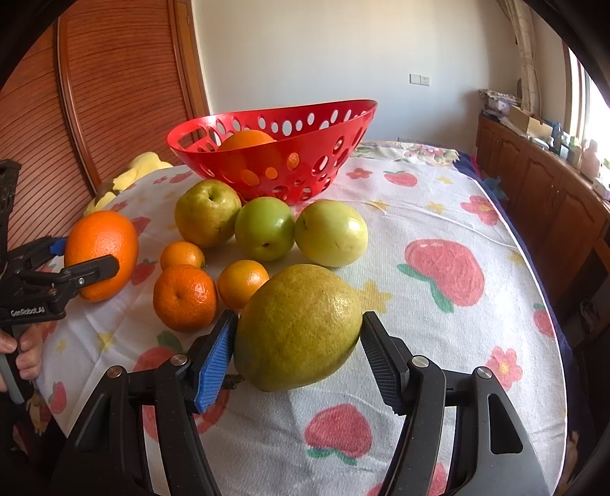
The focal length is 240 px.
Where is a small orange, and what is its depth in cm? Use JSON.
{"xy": [240, 277], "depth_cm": 14.4}
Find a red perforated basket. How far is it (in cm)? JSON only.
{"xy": [291, 169], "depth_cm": 19.1}
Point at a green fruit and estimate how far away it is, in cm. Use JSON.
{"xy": [299, 326], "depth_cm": 8.8}
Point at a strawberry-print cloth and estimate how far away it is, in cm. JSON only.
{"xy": [448, 279], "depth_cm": 15.8}
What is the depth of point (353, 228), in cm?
15.6
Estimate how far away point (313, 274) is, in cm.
10.3
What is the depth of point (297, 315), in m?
0.090
